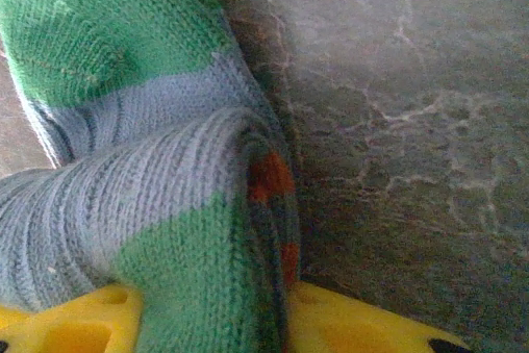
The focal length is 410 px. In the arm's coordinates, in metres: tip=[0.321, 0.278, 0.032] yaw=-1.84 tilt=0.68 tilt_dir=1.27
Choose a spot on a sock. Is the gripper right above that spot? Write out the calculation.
Sock: at (165, 213)
Spot straight below the gripper: (256, 261)
Gap right in the picture ≈ 0.001 m
Gap up in the picture ≈ 0.031 m
Picture right, in the arm's axes = (cos(yaw), sin(yaw)) = (cos(-1.84), sin(-1.84)) = (-0.266, -0.964)
Picture up, in the arm's axes = (-sin(yaw), cos(yaw)) = (0.964, -0.266)
Move = gap right × picture right + gap up × picture up = 0.001 × (-0.266, -0.964) + 0.031 × (0.964, -0.266) = (0.030, -0.009) m
New position = tip + move = (0.321, 0.278) + (0.030, -0.009) = (0.351, 0.269) m
Length of the move = √(0.030² + (-0.009)²) = 0.031 m
Lined up (within 0.02 m)? 0.031 ≥ 0.02, so no
